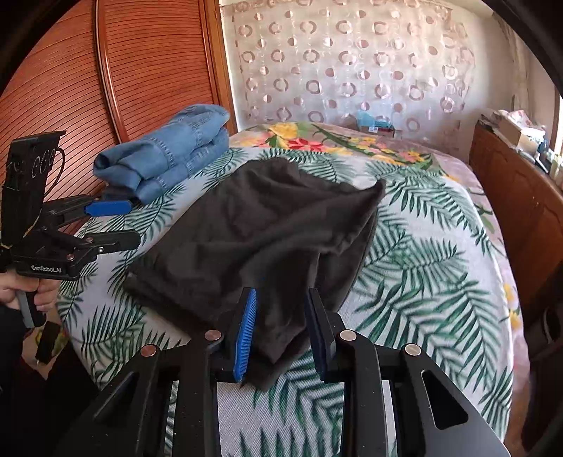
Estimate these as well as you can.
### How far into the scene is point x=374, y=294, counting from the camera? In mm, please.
176 mm.

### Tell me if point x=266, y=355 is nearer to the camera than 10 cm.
Nope.

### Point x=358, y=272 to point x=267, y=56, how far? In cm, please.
222.9 cm.

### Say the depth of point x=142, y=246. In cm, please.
25.7 cm.

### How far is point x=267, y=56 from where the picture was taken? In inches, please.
60.0 in.

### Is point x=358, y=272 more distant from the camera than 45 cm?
Nope.

